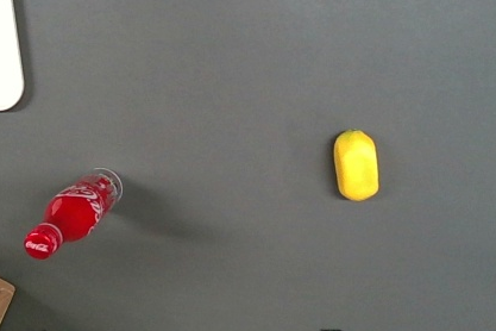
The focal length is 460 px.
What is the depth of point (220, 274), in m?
0.600
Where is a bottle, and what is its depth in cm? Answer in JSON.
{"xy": [79, 205], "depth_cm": 46.4}
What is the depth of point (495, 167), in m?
0.539
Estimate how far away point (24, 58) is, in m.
0.544
